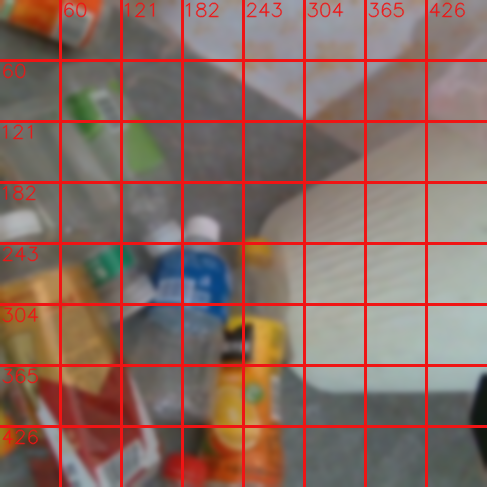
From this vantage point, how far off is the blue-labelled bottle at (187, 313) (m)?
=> 0.350
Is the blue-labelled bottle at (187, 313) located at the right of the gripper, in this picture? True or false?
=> False
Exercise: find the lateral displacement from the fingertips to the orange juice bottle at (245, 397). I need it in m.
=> right by 0.008
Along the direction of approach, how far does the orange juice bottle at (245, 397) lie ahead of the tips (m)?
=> 0.199
